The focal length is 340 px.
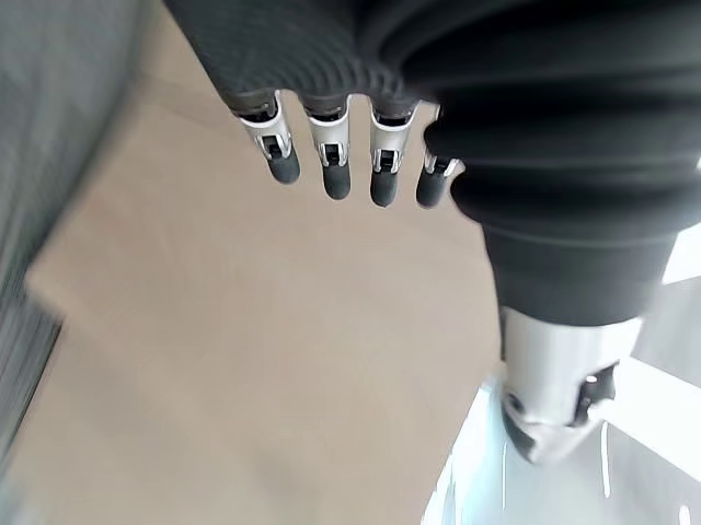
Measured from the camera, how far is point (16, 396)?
75.7 cm

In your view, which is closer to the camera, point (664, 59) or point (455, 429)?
point (664, 59)

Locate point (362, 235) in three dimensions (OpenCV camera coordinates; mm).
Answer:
(8, -78, 542)

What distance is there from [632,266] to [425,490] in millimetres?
539

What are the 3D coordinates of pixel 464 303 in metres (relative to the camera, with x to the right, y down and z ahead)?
(0.158, 0.028, 0.495)

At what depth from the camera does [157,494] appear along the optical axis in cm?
66.3

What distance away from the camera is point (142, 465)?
0.686 meters

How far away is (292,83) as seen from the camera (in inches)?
3.11

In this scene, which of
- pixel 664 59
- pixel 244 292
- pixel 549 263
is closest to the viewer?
pixel 664 59

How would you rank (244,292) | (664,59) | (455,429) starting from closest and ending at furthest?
(664,59) → (455,429) → (244,292)

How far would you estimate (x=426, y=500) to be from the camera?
0.497m

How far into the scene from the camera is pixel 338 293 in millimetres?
559

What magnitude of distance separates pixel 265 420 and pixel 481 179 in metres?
0.623

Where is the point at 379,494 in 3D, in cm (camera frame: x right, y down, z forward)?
(3.5, 32.3, 52.0)

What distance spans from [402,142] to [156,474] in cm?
80.1

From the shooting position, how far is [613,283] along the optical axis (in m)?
0.063

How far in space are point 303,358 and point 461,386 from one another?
259 millimetres

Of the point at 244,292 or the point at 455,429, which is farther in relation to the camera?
the point at 244,292

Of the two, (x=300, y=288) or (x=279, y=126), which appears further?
(x=300, y=288)

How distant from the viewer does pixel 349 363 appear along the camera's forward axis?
553 mm

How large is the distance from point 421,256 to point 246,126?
408 mm

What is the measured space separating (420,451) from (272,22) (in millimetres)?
549

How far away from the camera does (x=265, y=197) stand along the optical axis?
59.2 cm
